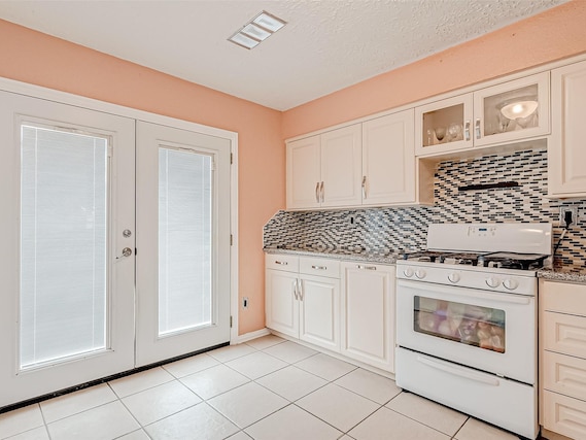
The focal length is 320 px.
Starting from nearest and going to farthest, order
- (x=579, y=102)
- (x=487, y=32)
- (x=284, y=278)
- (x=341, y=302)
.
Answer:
(x=579, y=102) → (x=487, y=32) → (x=341, y=302) → (x=284, y=278)

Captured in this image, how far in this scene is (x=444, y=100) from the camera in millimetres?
2376

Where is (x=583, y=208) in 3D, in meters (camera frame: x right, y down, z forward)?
(1.87, -0.07, 2.04)

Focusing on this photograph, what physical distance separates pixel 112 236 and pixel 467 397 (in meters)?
2.71

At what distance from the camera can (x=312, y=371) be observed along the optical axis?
2.63 m

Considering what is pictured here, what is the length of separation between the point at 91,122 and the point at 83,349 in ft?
5.52

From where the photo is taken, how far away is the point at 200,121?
9.92 ft

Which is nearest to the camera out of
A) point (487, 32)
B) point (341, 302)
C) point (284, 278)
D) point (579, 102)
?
point (579, 102)

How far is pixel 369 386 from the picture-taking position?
237cm

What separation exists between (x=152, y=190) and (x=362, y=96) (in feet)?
6.65

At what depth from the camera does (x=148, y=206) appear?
2664 mm

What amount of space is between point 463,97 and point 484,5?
0.56m

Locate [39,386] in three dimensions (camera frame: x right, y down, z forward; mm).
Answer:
(-1709, 1126, 2166)

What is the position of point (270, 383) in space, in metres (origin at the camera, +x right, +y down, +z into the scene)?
(-0.17, 1.24, 2.42)

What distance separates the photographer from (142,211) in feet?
8.63

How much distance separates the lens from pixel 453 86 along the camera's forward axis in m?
2.33

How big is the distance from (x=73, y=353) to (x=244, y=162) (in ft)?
7.10

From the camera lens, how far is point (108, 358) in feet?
8.06

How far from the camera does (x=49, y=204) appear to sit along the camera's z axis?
7.27 feet

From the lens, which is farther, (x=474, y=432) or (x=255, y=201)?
(x=255, y=201)

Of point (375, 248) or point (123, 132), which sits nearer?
point (123, 132)

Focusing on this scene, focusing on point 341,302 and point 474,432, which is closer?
point 474,432

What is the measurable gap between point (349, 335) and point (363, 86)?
7.29 ft
